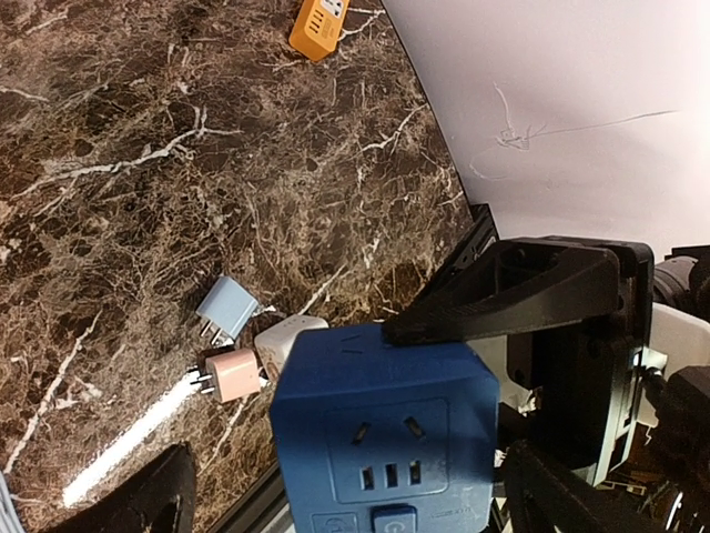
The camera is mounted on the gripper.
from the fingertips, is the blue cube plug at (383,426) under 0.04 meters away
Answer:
Yes.
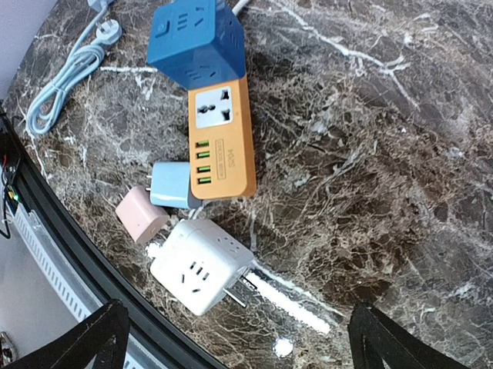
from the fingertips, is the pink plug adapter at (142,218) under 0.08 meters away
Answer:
No.
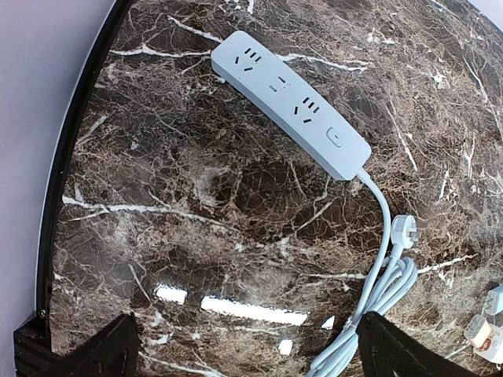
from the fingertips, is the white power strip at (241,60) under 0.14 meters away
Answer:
No.
